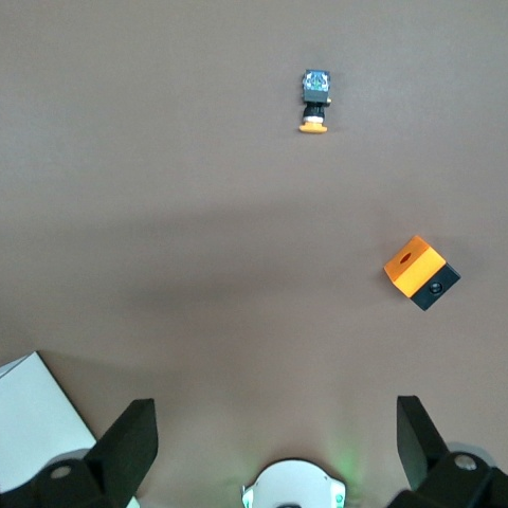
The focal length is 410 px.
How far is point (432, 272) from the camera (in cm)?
56.4
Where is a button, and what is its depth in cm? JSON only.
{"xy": [313, 102], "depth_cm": 55.0}
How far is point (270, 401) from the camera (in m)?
0.71
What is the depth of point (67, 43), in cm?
55.2
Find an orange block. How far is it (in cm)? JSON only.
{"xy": [420, 272], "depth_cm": 56.4}
